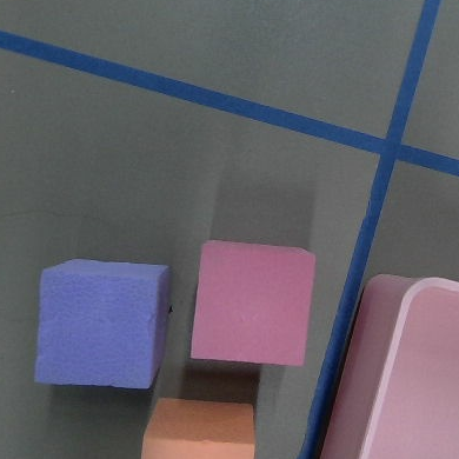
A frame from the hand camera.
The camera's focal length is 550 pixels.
(1) If this photo were rotated 90 degrees counterclockwise, would the purple cube located at (102, 310) end up nearer the bottom or top? Format: JSON
Solution: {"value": "bottom"}
(2) To make space for a caption beside the pink cube located at (254, 286), away from the purple cube located at (102, 310), should the image be padded on the right or left edge? Format: JSON
Solution: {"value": "right"}
